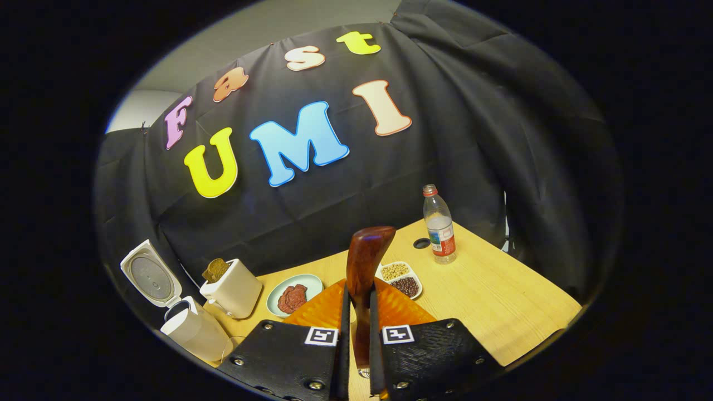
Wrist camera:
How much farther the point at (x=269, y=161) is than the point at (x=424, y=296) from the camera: 368 mm.
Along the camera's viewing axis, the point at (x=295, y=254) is 760 mm out.
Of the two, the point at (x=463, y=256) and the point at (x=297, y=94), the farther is the point at (x=297, y=94).
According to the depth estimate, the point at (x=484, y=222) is 693 mm from the camera.
